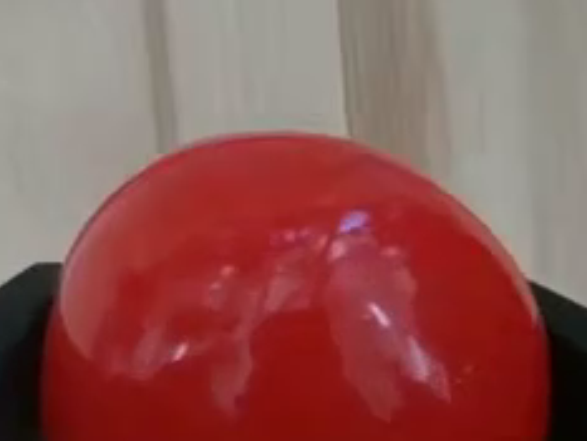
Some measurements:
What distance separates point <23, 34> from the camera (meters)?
around 0.18 m
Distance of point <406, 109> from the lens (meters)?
around 0.20 m
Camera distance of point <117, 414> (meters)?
around 0.07 m
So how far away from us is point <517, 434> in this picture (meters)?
around 0.08 m
